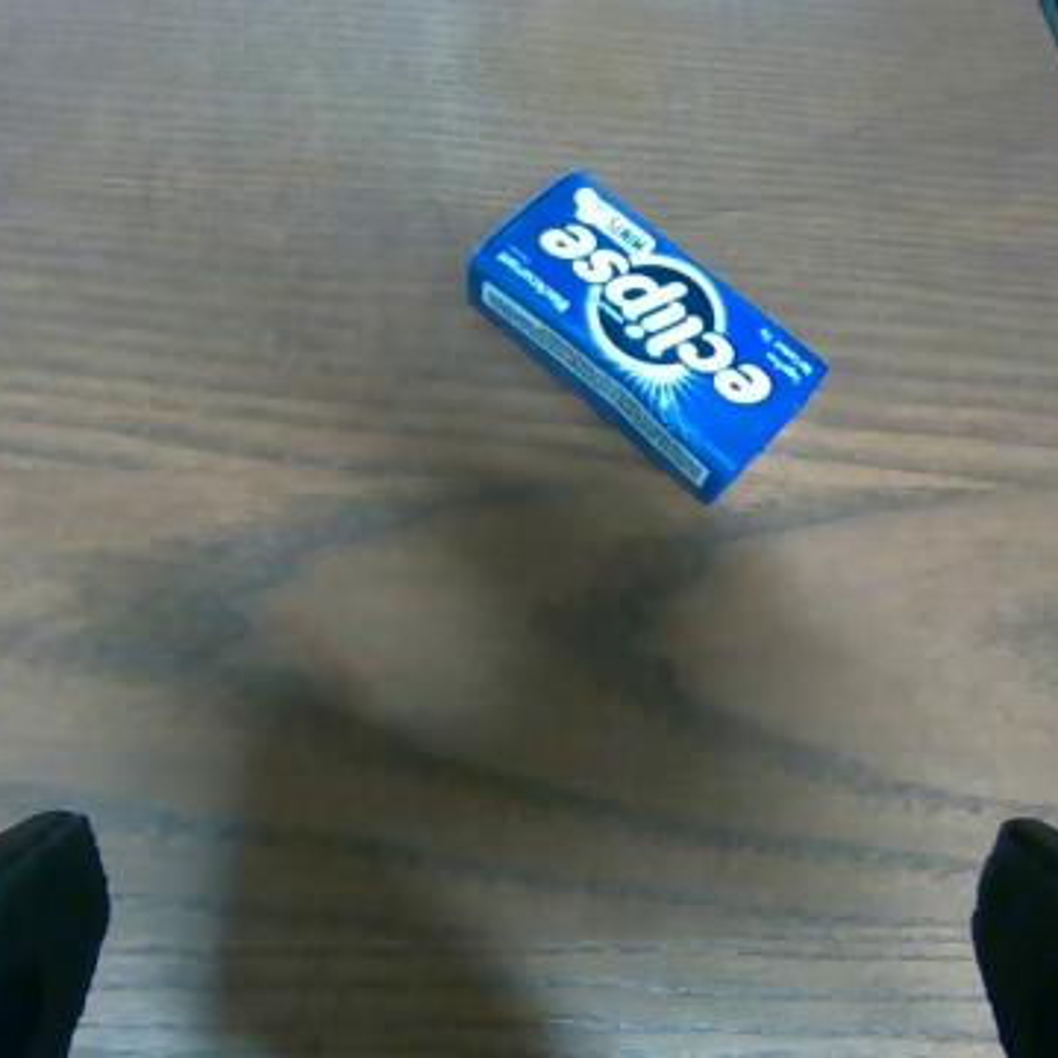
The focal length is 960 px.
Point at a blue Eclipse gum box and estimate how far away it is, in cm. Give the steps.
Position in the image: (633, 324)
Endpoints: (513, 218), (772, 440)
Span in the image = √((772 - 513)² + (440 - 218)²) = 341 px
Actual span ≈ 7.7 cm
Distance = focal length · actual span / span in the image = 960 · 7.7 / 341 = 21.7 cm
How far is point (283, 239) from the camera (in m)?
0.238
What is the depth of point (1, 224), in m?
0.233
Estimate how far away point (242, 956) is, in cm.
18.0
